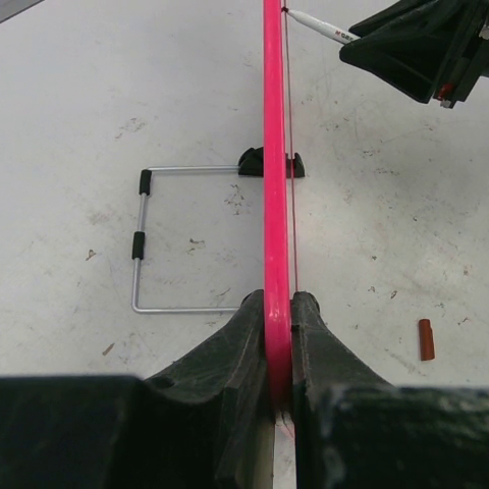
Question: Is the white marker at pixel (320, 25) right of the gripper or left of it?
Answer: Right.

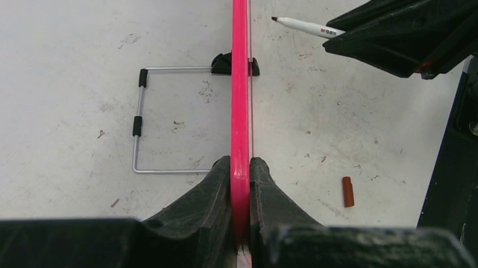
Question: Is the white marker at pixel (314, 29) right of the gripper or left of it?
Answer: Right.

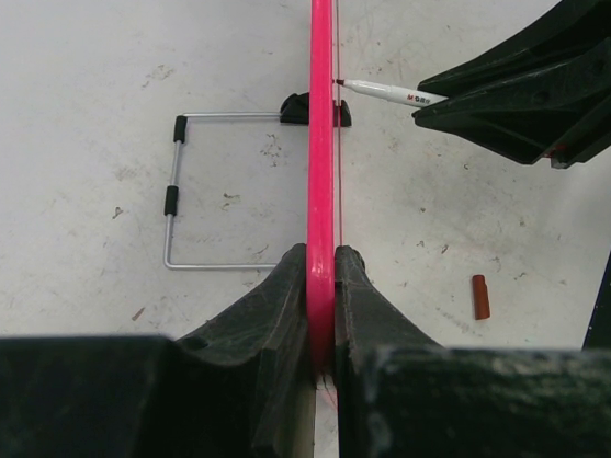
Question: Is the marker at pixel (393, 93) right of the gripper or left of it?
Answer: Right.

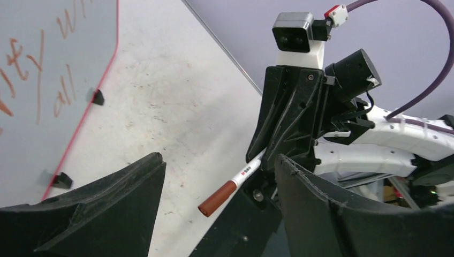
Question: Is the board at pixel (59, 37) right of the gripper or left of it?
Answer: Left.

